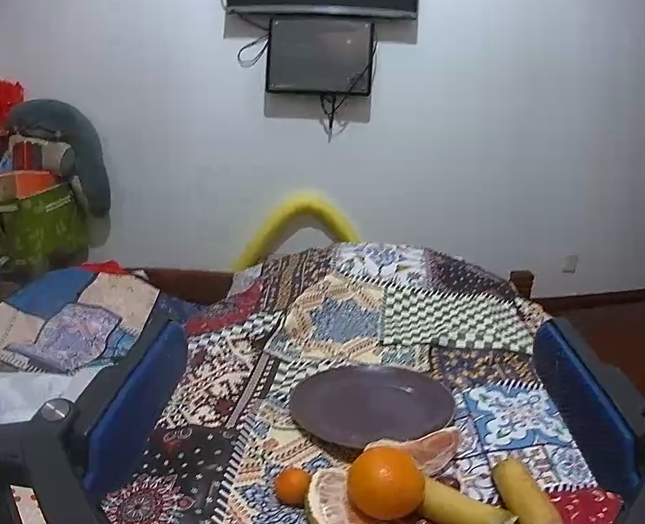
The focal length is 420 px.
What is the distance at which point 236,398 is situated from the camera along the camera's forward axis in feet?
1.61

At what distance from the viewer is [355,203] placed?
1693 mm

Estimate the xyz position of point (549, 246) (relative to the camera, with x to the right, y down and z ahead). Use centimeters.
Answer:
(105.3, -4.8, 176.3)

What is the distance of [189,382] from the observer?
51.1cm

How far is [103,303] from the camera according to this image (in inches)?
39.33

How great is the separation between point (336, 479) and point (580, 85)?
1853mm

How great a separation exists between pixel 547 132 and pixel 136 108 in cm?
175.9

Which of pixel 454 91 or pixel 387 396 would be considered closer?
pixel 387 396

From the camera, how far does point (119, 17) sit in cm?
140.7

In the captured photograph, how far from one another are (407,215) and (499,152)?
0.48 meters

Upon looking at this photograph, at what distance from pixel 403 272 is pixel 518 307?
249mm

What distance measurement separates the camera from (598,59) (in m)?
1.42

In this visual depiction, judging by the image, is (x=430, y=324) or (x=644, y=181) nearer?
(x=430, y=324)

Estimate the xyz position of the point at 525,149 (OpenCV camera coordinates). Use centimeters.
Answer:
(86.1, -46.4, 159.2)

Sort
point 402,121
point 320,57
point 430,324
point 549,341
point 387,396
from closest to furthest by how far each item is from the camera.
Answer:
point 549,341
point 387,396
point 430,324
point 320,57
point 402,121

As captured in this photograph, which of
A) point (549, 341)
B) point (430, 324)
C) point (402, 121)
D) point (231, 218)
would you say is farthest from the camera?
point (231, 218)

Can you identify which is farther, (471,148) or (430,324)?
(471,148)

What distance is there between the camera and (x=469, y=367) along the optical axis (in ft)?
1.92

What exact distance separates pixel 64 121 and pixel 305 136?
3.329 ft

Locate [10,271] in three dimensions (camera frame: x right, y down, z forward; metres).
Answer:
(-1.230, 0.089, 1.322)

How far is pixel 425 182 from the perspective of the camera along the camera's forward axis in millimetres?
1656

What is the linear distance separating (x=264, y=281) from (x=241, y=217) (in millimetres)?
877

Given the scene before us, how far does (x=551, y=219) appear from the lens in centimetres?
171.2
